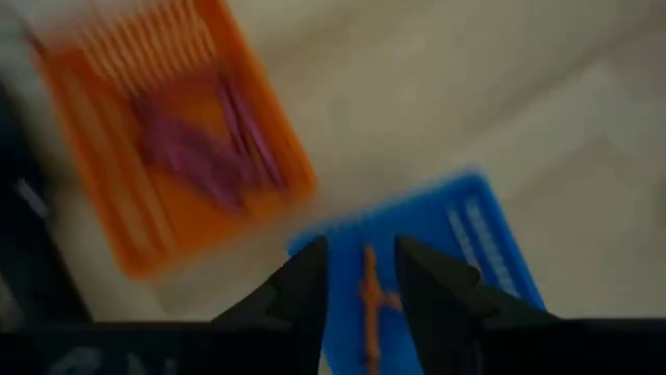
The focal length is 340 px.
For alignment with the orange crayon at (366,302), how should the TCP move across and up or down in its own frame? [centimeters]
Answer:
right by 1.0, down by 8.7
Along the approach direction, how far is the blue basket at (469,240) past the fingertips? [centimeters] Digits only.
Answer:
8.3
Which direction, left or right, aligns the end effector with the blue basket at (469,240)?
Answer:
right
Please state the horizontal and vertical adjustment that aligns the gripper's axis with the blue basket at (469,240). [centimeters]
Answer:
right by 7.0, down by 4.1
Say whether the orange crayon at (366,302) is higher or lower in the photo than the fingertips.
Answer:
Lower.
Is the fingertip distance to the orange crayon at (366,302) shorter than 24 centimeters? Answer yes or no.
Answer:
Yes.
